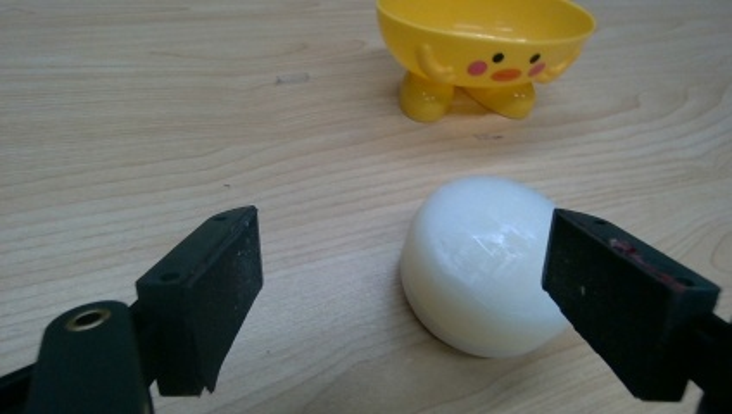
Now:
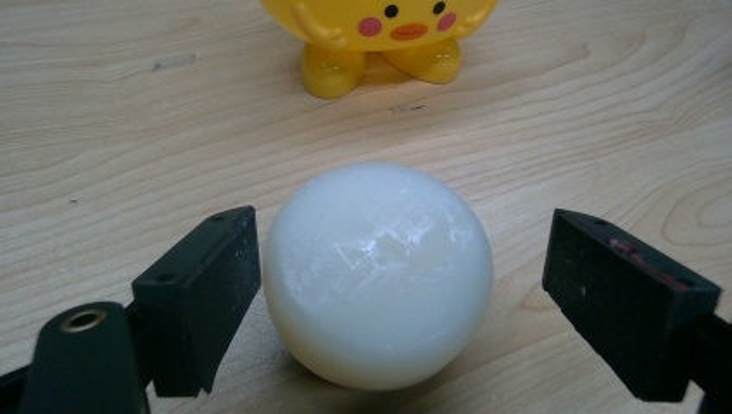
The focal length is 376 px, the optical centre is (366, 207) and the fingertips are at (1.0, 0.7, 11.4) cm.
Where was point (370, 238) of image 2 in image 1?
[499, 233]
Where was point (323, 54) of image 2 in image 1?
[424, 85]
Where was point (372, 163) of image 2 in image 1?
[482, 176]
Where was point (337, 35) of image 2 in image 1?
[449, 72]
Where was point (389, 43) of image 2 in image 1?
[486, 82]
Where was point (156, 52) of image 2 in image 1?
[276, 69]
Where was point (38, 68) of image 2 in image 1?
[184, 74]
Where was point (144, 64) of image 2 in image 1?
[268, 78]
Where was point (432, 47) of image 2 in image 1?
[513, 88]
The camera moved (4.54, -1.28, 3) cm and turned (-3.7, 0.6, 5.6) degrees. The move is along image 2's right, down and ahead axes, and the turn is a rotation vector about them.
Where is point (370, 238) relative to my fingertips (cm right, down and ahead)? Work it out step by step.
Match in image 1: (499, 233)
Lens distortion: small
Without the rotation = (499, 233) rotated by (3.7, -0.6, -5.6) degrees = (495, 196)
Shift in x = 495 - 370 = 125 px
Pixels from centre = 495 - 366 = 129 px
Depth = (focal length * move right - pixels from centre * move ahead) / shift = (376 * 4.54 - 129 * 3) / 125 = (1707.04 - 387) / 125 = 1320.04 / 125 = 10.6 cm
Right of the camera = (x - centre x) * depth / focal length = (370 - 366) * 10.6 / 376 = 0.1 cm
Down from the camera = (y - centre y) * depth / focal length = (238 - 207) * 10.6 / 376 = 0.9 cm
From the fingertips = (right, down, depth) - fingertips = (0.1, 0.9, 10.6) - (1.0, 0.7, 11.4) = (-0.9, 0.2, -0.8) cm
Is that point where the fingertips would close? yes
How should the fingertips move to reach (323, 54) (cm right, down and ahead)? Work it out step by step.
Match in image 1: (424, 85)
Lens distortion: small
Without the rotation = (424, 85) rotated by (3.7, -0.6, -5.6) degrees = (408, 53)
Shift in x = 408 - 323 = 85 px
Pixels from centre = 408 - 366 = 42 px
Depth = (focal length * move right - pixels from centre * move ahead) / shift = (376 * 4.54 - 42 * 3) / 85 = (1707.04 - 126) / 85 = 1581.04 / 85 = 18.6 cm
Right of the camera = (x - centre x) * depth / focal length = (323 - 366) * 18.6 / 376 = -2.1 cm
Down from the camera = (y - centre y) * depth / focal length = (54 - 207) * 18.6 / 376 = -7.6 cm
From the fingertips = (right, down, depth) - fingertips = (-2.1, -7.6, 18.6) - (1.0, 0.7, 11.4) = (-3.1, -8.3, 7.2) cm
Is that point where the fingertips would close? no
